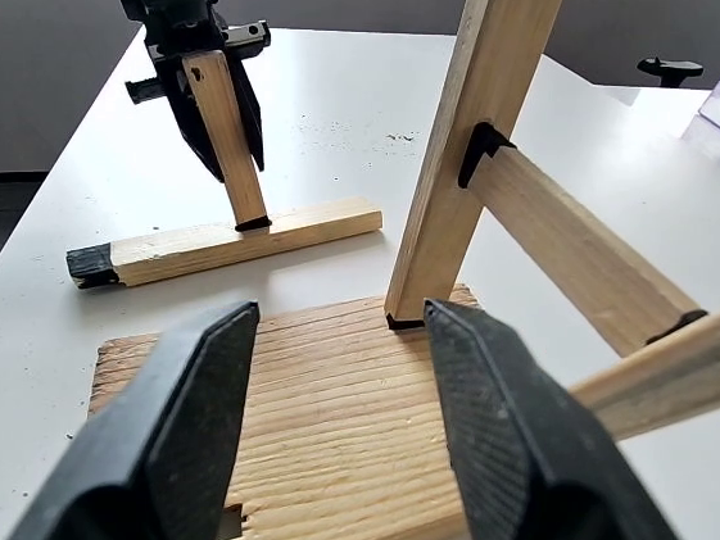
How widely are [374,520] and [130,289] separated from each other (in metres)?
0.22

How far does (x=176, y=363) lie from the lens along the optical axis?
6.8 centimetres

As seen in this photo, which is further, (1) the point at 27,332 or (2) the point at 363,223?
(2) the point at 363,223

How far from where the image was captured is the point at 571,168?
454 millimetres

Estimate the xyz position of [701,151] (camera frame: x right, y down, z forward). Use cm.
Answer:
(44.4, -15.3, 51.7)

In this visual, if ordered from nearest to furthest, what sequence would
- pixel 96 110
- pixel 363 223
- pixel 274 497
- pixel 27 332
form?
pixel 274 497, pixel 27 332, pixel 363 223, pixel 96 110

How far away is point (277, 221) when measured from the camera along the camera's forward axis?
312 mm

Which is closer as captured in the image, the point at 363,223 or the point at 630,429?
the point at 630,429

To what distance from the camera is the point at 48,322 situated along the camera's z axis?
0.25 m

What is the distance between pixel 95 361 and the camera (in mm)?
232

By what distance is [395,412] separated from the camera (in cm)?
19.5

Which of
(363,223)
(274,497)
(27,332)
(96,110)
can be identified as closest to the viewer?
(274,497)

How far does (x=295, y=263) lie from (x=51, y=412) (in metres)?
0.17

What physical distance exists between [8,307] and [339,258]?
22.7 centimetres

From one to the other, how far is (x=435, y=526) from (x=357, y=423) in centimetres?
5.5

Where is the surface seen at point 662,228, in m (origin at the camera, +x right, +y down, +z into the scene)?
(0.291, -0.039, 0.380)

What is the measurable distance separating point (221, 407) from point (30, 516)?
0.03 meters

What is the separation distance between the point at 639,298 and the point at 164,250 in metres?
0.28

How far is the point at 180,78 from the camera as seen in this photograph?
25.5 cm

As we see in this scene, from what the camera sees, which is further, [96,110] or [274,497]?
[96,110]

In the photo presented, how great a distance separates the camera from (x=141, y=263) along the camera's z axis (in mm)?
270

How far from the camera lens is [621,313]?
0.401ft

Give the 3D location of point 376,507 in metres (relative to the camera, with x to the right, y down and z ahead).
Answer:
(0.007, 0.102, 0.162)
